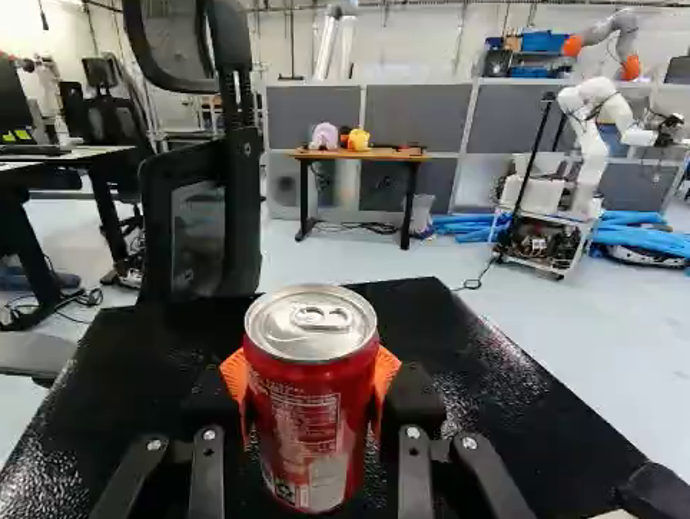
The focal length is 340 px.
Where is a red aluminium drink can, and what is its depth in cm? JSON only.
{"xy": [302, 409], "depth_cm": 14.6}
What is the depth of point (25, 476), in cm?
23.6
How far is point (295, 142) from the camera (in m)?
3.010
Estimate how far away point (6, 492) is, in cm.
22.7
